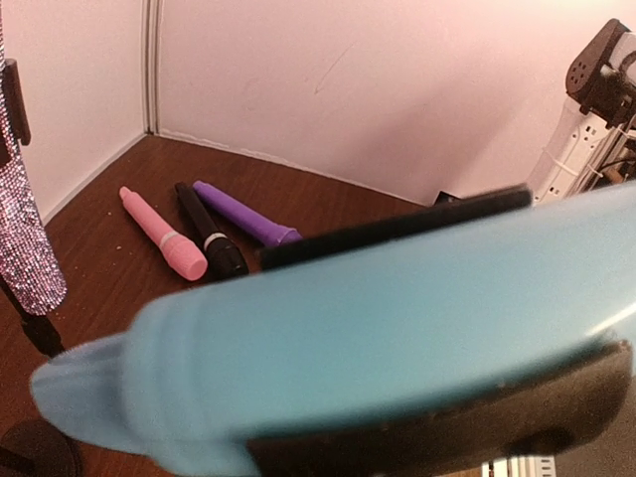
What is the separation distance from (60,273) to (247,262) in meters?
0.308

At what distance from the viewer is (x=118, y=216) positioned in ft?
1.547

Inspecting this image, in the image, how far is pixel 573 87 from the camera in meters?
0.316

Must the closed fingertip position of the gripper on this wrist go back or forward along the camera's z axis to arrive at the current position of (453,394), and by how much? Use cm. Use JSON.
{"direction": "back", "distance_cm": 4.8}

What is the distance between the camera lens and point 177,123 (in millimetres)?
709

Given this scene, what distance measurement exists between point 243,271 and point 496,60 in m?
0.583

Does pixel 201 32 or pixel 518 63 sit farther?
pixel 201 32

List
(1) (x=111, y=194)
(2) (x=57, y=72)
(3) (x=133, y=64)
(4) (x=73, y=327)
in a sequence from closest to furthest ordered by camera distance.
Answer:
(4) (x=73, y=327) → (2) (x=57, y=72) → (1) (x=111, y=194) → (3) (x=133, y=64)

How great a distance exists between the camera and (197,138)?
0.733 meters

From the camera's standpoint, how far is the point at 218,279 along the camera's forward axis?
416mm

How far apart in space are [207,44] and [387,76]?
1.231ft

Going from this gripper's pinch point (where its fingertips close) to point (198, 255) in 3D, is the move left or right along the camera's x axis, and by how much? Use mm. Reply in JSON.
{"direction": "left", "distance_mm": 165}

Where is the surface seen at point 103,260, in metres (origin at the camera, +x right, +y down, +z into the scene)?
(-0.318, 0.017, 0.406)

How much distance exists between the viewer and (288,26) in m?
0.539

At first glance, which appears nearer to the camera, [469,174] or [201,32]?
[201,32]

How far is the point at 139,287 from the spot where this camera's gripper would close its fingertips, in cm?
39.0

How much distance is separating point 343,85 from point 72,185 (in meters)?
0.558

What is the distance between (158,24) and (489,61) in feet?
2.224

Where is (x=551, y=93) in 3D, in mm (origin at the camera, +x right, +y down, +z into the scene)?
(453, -313, 524)

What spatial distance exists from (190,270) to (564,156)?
0.518 metres

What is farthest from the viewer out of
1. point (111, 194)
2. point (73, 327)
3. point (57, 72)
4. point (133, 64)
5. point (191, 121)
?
point (191, 121)

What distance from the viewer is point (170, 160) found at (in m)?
0.606

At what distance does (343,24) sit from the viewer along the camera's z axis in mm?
524

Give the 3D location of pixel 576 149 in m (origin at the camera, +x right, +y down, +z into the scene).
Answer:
(0.333, -0.132, 0.348)

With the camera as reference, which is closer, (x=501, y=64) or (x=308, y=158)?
(x=501, y=64)

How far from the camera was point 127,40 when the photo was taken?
19.74 inches

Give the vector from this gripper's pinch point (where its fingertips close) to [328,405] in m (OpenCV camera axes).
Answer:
(-0.001, -0.029, -0.045)
